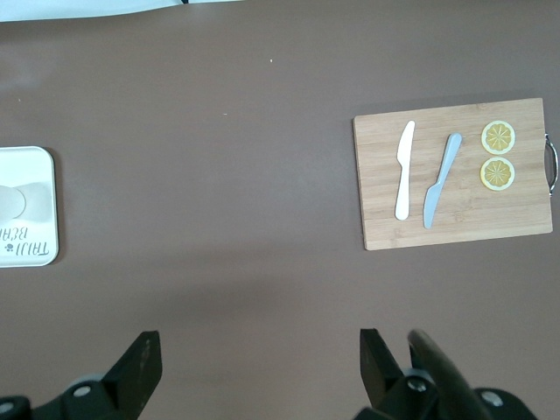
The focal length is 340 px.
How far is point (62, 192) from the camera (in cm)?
62.5
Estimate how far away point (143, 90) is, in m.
0.617
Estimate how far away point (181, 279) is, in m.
0.624
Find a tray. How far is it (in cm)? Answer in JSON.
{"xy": [35, 241], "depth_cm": 62.4}
